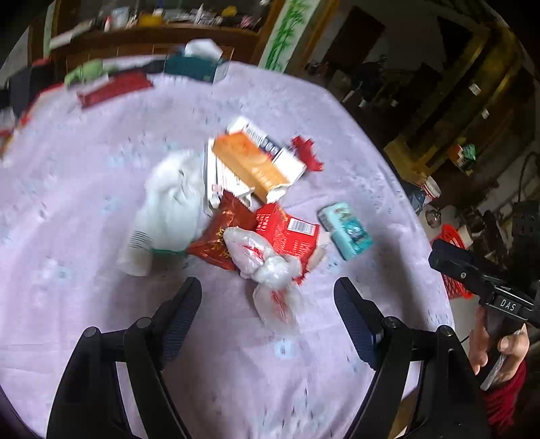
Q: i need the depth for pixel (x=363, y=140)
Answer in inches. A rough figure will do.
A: Around 19 in.
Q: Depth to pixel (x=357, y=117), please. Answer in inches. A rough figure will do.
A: I'd say 100 in.
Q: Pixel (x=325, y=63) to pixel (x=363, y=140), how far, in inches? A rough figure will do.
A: Somewhere around 175 in.
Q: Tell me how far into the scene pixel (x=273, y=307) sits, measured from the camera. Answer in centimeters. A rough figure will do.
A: Close to 16 cm.
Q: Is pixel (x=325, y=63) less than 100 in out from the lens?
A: no
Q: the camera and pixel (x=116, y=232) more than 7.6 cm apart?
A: yes
